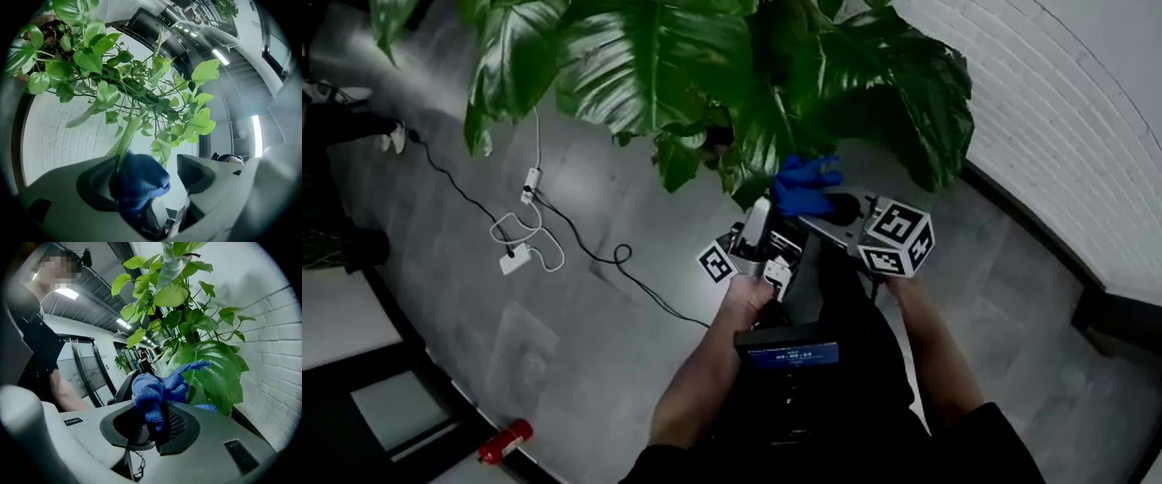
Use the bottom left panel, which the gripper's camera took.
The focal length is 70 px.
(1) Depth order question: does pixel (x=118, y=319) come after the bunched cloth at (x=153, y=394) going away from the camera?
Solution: yes
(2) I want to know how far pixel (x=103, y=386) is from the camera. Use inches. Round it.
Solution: 83in
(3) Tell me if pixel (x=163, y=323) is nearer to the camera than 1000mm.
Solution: yes
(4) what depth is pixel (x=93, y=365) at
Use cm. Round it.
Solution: 207cm
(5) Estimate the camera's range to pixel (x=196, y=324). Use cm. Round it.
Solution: 21cm
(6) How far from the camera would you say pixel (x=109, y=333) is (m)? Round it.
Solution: 3.44m
